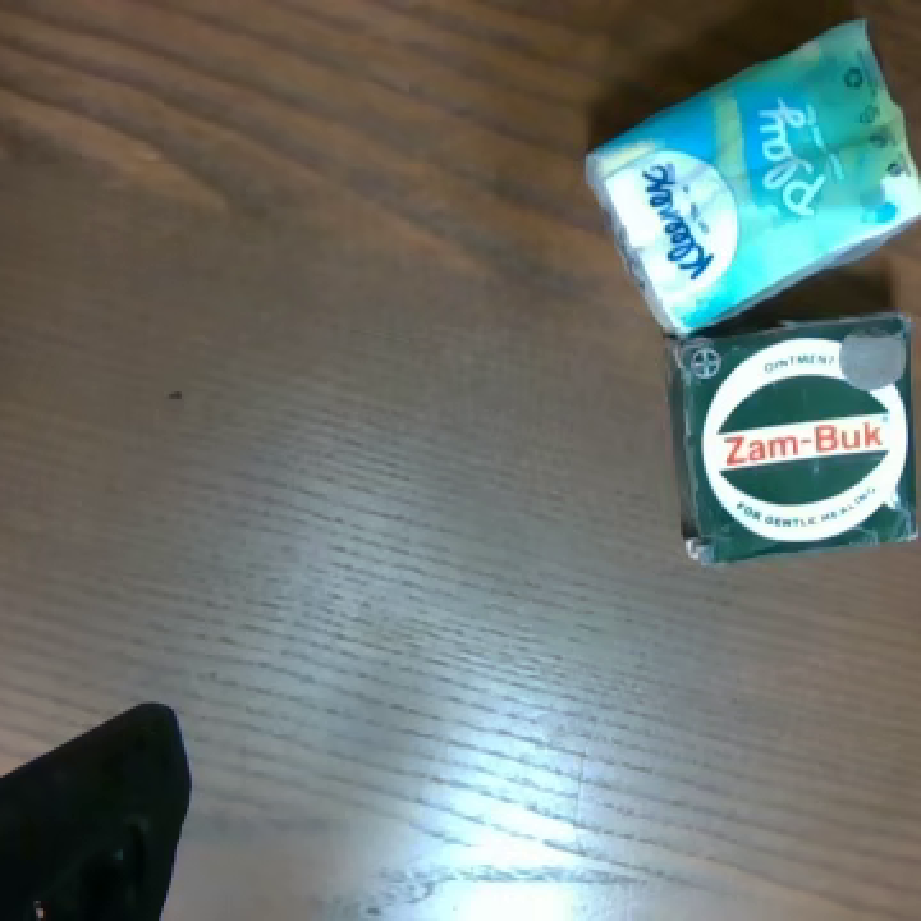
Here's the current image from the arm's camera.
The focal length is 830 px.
Question: find the forward offset of the green Zam-Buk box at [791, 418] from the fingertips along the tool axis
Answer: 13.5 cm

Question: find the forward offset of the teal tissue pack from the fingertips along the tool axis
Answer: 14.1 cm

Question: to reach the green Zam-Buk box do the jaws go right? True or false?
Answer: True

Question: lateral delta fingertips to the teal tissue pack
Answer: Right 4.4 cm

